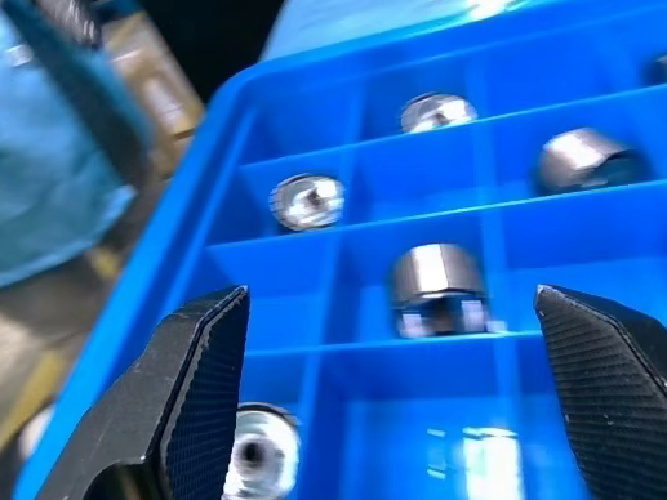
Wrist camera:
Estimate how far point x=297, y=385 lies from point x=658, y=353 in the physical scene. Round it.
Between point x=658, y=353 and point x=297, y=385, the distance is 11 cm.
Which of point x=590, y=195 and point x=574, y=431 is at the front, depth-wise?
Between point x=590, y=195 and point x=574, y=431, the one more in the foreground is point x=574, y=431.
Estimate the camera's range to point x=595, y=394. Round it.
From where the picture was taken, point x=595, y=394 is about 8 cm away.
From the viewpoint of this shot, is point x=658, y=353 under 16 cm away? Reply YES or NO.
YES.
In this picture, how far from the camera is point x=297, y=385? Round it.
By my estimate, point x=297, y=385 is 16 cm from the camera.
